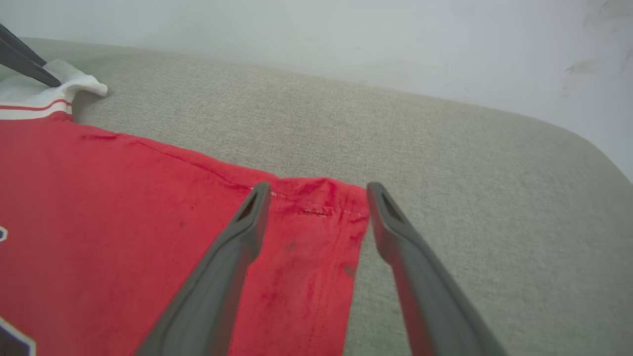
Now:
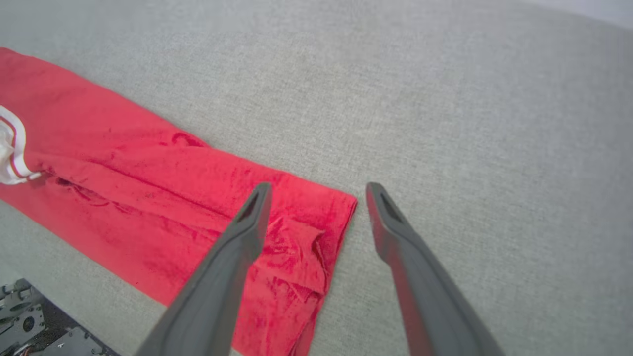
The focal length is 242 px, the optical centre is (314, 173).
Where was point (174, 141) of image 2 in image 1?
moved
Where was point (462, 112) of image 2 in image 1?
[433, 224]
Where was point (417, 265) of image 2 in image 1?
on the gripper
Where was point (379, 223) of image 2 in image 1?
on the gripper
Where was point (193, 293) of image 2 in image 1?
on the gripper
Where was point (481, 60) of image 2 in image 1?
[435, 159]
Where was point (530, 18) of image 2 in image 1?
[467, 114]
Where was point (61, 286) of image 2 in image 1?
out of view
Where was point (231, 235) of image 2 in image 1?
on the gripper
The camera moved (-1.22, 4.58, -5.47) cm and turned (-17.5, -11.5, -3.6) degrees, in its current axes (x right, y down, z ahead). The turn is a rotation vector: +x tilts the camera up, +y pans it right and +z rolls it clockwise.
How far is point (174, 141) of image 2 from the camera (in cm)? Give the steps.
In image 1: it moved, so can't triangulate
Estimated depth ≈ 21.7 cm
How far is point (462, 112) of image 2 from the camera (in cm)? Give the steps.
In image 1: (433, 224)
Lens distortion: small
Corrected for the turn = (433, 224) rotated by (17.5, 11.5, 3.6) degrees = (496, 161)
Disparity in y = 161 - 112 = 49 px
Pixels from centre = 161 - 173 = -12 px
Depth = (focal length * move down - pixels from centre * move ahead) / disparity = (242 * 4.58 - (-12) * (-5.47)) / 49 = (1108.36 - 65.64) / 49 = 1042.72 / 49 = 21.3 cm
